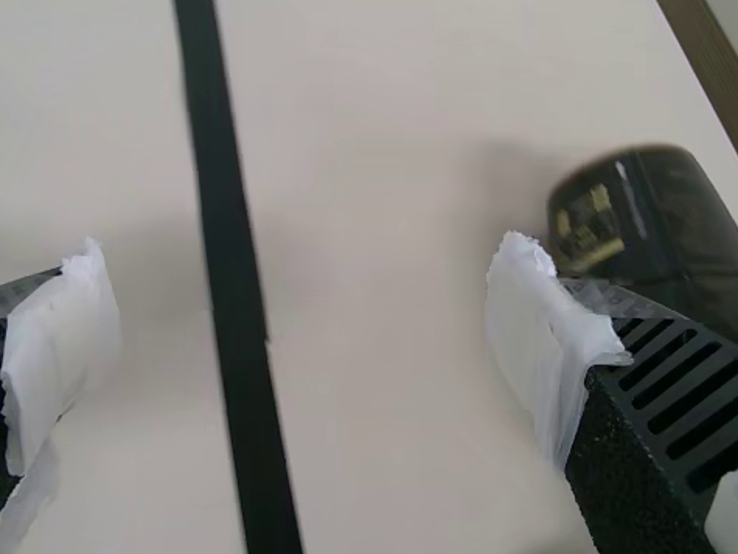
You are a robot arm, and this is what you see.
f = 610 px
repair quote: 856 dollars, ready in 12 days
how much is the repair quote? 856 dollars
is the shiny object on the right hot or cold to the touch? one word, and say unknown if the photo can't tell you unknown
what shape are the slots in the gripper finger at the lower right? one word elongated
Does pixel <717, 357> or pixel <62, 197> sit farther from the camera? pixel <62, 197>
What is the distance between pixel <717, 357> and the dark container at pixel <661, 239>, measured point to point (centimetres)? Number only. 17.4
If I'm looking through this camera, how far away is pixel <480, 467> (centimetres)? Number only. 22.8
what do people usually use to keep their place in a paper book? a bookmark
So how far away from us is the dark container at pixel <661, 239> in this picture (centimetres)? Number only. 23.9
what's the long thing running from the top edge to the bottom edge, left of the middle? a black strip
